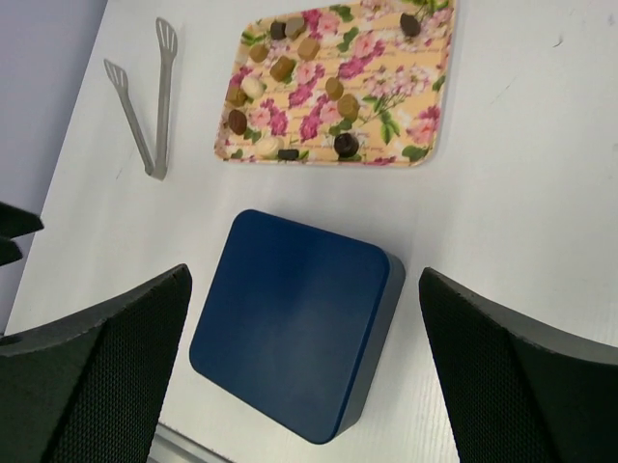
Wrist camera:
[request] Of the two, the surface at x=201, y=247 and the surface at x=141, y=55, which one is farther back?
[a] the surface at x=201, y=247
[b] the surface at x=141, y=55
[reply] b
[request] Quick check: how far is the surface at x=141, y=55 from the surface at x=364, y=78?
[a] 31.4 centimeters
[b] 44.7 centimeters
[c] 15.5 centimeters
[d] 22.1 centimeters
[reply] b
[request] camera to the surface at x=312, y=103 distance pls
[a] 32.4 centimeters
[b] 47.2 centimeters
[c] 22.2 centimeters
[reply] b
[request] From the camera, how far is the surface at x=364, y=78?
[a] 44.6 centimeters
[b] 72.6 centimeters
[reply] a
